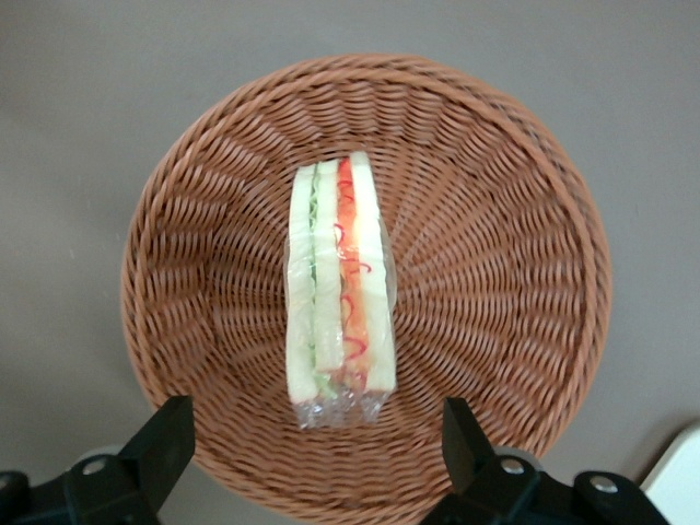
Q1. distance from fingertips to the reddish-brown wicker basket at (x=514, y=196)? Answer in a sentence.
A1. The separation between the fingertips and the reddish-brown wicker basket at (x=514, y=196) measures 18.4 centimeters.

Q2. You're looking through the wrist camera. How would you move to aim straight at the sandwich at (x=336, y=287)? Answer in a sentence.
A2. To point right at the sandwich at (x=336, y=287), I need to shift 0.4 centimeters right and 3.6 centimeters up.

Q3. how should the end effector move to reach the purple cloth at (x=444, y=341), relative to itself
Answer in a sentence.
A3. I can't tell, because I don't see any purple cloth.

